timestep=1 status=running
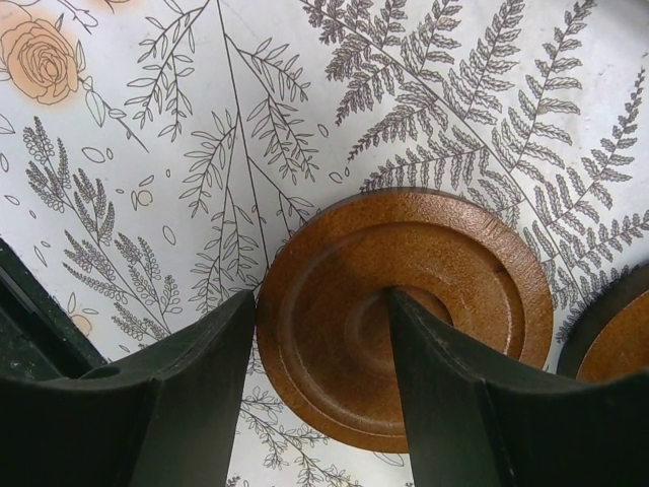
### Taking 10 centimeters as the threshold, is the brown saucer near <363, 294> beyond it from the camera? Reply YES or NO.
YES.

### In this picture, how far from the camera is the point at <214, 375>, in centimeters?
About 9.7 centimeters.

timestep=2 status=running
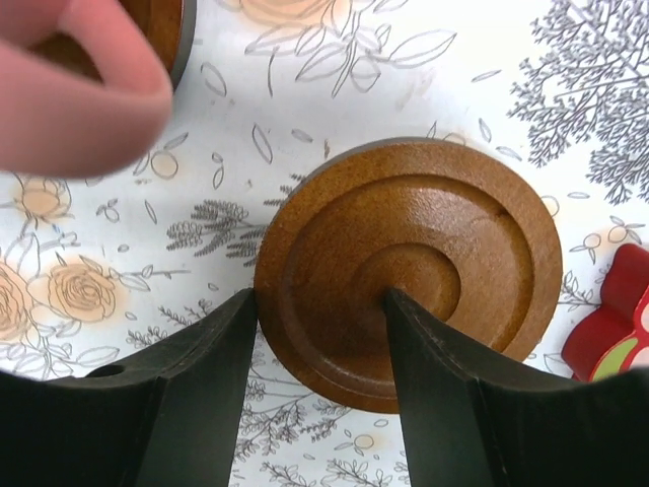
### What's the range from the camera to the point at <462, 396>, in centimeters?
About 6.7 centimeters.

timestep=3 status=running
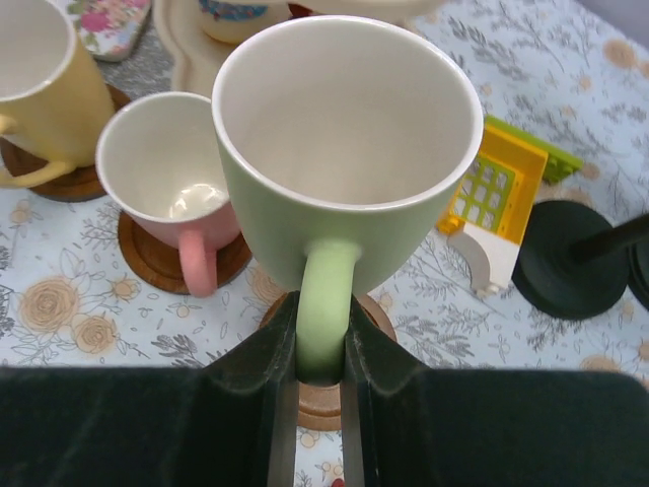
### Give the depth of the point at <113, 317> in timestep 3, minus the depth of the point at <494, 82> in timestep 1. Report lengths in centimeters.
16.8 centimeters.

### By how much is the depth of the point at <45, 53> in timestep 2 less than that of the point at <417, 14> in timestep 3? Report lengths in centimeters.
12.4 centimeters.

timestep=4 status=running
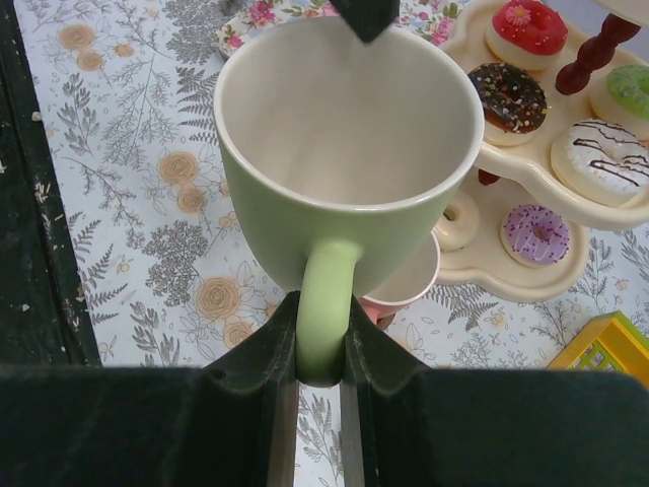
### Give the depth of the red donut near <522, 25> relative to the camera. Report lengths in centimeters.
About 32.6 centimeters.

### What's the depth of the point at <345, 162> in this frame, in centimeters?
About 17.6 centimeters.

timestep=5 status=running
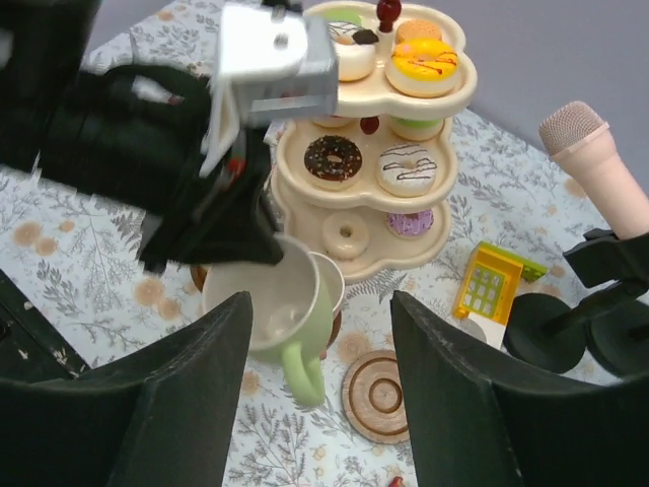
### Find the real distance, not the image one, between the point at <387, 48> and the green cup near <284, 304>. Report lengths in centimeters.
About 26.2 centimeters.

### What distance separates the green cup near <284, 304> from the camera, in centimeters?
About 32.2 centimeters.

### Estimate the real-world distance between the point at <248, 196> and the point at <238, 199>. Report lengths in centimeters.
About 0.6 centimeters.

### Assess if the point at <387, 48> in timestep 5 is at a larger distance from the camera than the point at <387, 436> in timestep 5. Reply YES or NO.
NO.

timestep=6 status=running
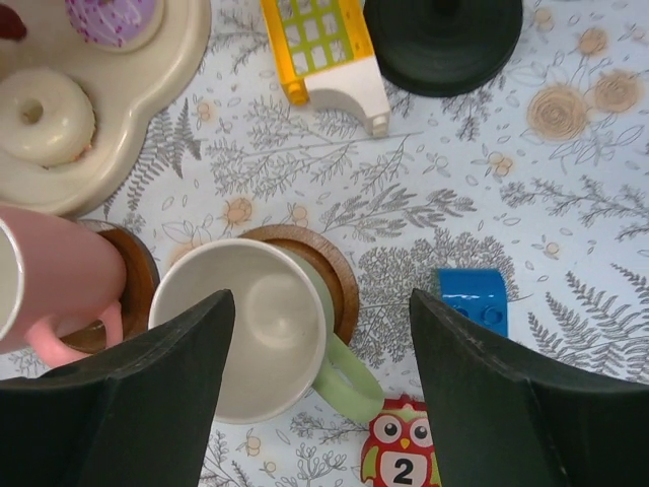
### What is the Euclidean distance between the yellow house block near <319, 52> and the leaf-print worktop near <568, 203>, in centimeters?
About 20.5 centimeters.

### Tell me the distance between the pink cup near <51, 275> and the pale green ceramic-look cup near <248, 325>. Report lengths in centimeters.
About 12.5 centimeters.

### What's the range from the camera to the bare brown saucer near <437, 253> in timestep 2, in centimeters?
About 14.2 centimeters.

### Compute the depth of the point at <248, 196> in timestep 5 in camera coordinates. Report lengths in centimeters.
About 21.5 centimeters.

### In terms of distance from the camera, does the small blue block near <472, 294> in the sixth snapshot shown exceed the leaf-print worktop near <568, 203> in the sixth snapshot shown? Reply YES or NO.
NO.

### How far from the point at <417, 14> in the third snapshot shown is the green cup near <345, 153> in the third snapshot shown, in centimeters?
About 12.1 centimeters.

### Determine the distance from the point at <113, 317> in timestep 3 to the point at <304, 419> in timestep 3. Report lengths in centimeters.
About 16.2 centimeters.

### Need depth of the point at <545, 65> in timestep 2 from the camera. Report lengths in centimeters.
About 12.3 centimeters.

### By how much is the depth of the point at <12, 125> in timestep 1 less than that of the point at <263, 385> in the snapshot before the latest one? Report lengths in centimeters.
35.1 centimeters.

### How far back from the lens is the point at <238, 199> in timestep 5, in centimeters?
About 21.5 centimeters.

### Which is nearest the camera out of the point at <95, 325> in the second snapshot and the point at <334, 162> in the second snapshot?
The point at <334, 162> in the second snapshot.

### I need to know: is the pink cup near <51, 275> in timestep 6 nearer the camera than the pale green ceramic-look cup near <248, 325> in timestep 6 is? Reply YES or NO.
YES.

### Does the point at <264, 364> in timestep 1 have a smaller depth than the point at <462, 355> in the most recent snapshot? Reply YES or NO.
NO.

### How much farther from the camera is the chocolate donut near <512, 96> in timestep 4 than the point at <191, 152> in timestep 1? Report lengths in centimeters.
14.9 centimeters.

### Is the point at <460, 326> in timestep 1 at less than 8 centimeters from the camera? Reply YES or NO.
NO.

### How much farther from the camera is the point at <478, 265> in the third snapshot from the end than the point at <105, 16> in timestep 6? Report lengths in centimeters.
13.8 centimeters.

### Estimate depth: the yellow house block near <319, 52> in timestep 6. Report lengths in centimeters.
About 29.1 centimeters.

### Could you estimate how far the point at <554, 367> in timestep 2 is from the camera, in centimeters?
About 16.8 centimeters.

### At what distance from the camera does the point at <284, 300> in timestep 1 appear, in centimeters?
About 14.9 centimeters.

